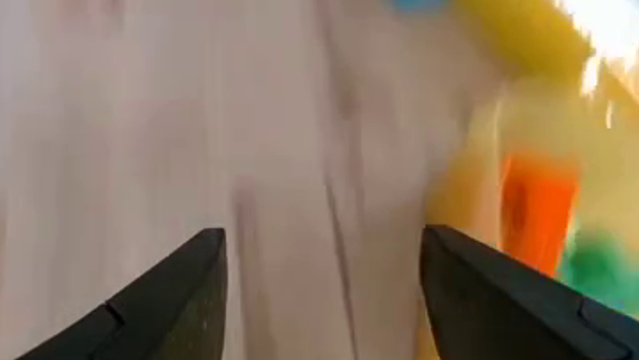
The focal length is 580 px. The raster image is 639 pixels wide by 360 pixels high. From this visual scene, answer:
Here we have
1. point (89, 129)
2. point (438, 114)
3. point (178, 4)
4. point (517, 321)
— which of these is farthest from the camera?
point (438, 114)

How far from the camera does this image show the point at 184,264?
89 millimetres

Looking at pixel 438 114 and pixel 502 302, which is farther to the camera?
pixel 438 114

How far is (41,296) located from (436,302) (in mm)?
154

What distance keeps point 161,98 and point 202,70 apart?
25mm

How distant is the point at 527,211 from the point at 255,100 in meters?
0.126

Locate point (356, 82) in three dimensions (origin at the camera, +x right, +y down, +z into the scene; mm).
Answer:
(18, -49, 291)

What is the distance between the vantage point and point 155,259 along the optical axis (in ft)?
0.732

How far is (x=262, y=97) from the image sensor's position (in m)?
0.269

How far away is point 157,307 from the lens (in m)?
0.074

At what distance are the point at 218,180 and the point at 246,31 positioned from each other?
0.082 metres

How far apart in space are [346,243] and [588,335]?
185 millimetres

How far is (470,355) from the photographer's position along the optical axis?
9.7cm

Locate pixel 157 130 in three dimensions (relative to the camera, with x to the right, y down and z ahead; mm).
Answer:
(-70, -21, 244)

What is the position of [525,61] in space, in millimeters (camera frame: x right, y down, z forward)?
(112, -65, 322)

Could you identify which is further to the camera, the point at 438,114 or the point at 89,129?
the point at 438,114

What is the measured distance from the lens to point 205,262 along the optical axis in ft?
0.293

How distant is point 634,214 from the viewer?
0.317 m

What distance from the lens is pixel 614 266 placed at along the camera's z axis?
0.259 m

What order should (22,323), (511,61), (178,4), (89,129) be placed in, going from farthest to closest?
1. (511,61)
2. (178,4)
3. (89,129)
4. (22,323)

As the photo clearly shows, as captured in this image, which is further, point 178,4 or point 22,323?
point 178,4

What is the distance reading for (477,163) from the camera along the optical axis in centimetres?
22.9

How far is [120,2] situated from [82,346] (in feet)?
0.768
